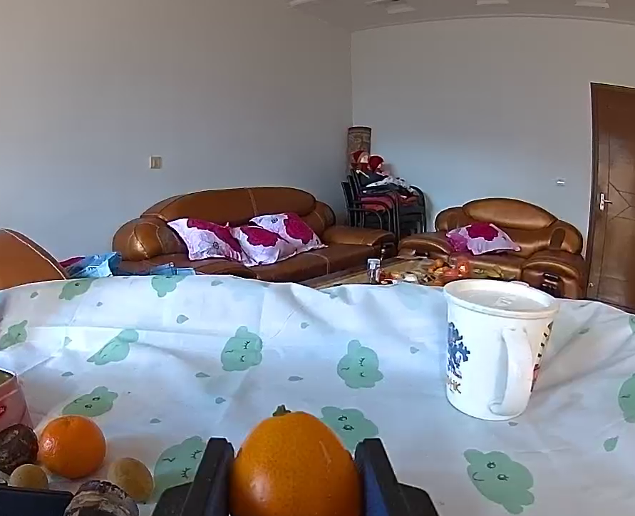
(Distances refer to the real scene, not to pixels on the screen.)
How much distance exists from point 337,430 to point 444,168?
4303mm

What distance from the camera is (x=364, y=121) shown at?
15.511 feet

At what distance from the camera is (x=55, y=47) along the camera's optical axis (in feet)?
7.247

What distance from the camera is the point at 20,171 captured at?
2152mm

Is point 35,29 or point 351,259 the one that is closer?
point 35,29

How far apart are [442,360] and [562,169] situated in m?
3.982

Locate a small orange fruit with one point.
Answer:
(295, 488)

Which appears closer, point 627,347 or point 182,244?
point 627,347

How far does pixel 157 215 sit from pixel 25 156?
3.209 ft

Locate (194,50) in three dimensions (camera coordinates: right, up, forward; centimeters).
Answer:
(-92.2, 167.0, 308.9)

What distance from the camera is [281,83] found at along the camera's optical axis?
3894mm

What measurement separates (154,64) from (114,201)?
1064 mm

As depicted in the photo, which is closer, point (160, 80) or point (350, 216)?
point (160, 80)

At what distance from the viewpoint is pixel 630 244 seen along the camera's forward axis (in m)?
3.313

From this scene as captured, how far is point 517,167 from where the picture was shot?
3.838 meters

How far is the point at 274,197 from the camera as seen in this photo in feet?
11.688

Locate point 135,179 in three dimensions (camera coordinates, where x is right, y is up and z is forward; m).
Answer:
(-1.237, 0.581, 2.815)

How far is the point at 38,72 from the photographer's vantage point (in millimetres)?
2153
